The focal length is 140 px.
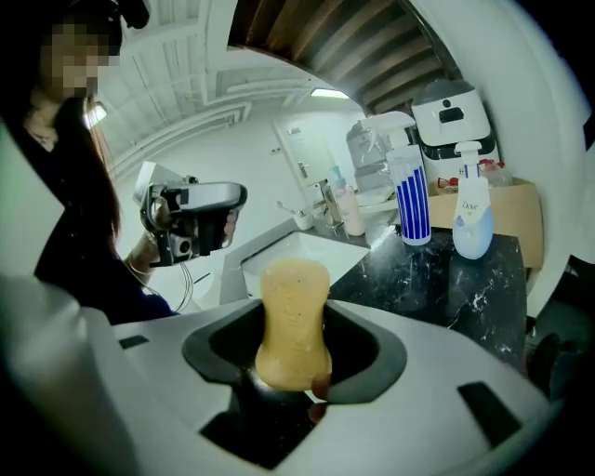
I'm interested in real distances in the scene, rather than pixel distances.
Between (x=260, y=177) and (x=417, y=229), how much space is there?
2.411 meters

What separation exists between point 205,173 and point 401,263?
2.513 metres

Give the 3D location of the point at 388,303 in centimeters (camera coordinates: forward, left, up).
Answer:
(16.6, -12.8, -10.0)

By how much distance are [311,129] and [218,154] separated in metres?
1.943

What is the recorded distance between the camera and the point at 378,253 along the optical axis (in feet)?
0.885

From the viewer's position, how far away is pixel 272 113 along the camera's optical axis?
2174 mm

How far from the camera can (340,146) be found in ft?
9.654

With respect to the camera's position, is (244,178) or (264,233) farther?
(244,178)

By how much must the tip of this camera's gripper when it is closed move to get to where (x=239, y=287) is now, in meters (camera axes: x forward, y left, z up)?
(0.272, 0.163, -0.107)

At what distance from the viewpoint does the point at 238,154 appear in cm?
204.7

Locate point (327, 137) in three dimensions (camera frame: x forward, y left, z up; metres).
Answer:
(2.760, -0.684, 2.164)

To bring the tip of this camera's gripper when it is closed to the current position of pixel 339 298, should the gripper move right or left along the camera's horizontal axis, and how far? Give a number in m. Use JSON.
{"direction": "right", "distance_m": 0.077}

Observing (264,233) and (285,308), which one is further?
(264,233)

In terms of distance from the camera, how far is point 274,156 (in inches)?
91.22

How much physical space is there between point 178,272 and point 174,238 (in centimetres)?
195.1

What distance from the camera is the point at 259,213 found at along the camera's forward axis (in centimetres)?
232.3

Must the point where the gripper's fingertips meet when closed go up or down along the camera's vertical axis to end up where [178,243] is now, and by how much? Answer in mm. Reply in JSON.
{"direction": "up", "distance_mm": 40}

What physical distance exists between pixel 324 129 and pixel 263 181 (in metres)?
1.923

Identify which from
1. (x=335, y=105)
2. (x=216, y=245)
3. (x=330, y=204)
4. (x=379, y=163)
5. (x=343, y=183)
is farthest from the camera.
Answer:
(x=335, y=105)

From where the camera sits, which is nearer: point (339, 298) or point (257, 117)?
point (339, 298)

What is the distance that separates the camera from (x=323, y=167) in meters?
2.798

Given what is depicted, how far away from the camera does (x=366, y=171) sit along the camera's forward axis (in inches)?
49.68

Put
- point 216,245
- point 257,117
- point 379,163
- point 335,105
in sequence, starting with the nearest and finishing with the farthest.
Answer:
1. point 216,245
2. point 379,163
3. point 257,117
4. point 335,105

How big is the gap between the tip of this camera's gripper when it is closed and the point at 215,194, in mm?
133

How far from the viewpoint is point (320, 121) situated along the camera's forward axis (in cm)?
263.0

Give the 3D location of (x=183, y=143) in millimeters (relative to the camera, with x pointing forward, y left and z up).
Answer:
(1620, 1792, 1413)

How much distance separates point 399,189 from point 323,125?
342.7 cm
